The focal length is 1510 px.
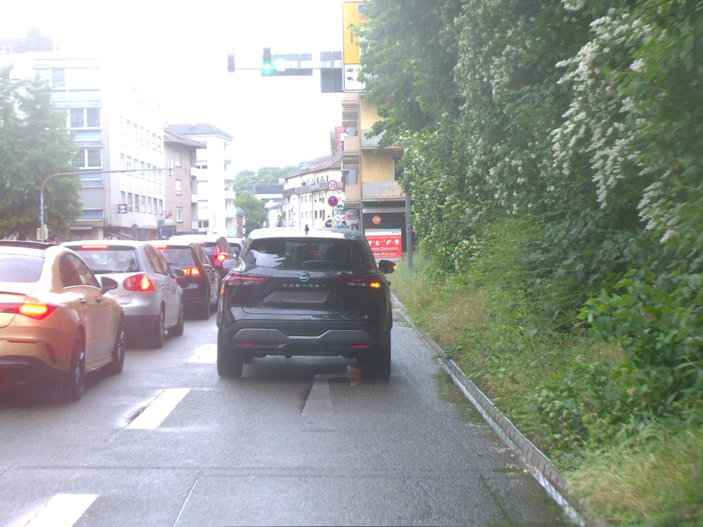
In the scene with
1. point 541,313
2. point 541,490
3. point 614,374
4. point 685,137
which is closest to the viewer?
point 685,137

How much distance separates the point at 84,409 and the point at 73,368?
0.39 meters

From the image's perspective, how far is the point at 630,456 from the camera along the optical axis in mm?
7502

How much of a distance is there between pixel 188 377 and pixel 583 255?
5515 millimetres

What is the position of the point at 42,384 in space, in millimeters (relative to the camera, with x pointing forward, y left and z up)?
(12891, 2650, -1031)

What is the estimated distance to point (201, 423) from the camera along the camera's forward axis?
39.9ft

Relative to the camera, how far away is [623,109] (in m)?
8.30

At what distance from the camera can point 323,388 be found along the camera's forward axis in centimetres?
1483

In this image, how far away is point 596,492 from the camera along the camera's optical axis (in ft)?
25.5

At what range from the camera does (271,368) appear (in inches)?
584

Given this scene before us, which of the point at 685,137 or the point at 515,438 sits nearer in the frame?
the point at 685,137

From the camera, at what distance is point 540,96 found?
12820 mm

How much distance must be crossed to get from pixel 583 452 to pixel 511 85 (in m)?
4.54

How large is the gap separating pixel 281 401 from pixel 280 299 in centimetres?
101

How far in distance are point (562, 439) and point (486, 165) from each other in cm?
535

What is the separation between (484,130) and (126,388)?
4.34 metres

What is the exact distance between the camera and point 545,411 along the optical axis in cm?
975

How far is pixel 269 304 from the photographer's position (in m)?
14.8

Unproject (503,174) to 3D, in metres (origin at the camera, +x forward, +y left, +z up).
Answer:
(13.60, -1.37, 0.80)

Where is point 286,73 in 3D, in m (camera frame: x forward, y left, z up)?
(50.30, 2.16, 6.33)

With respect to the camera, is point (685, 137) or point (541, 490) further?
point (541, 490)

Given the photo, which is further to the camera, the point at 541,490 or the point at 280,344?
the point at 280,344

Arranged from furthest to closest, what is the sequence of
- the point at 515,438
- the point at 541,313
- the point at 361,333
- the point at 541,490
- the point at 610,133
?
the point at 361,333 → the point at 541,313 → the point at 515,438 → the point at 541,490 → the point at 610,133
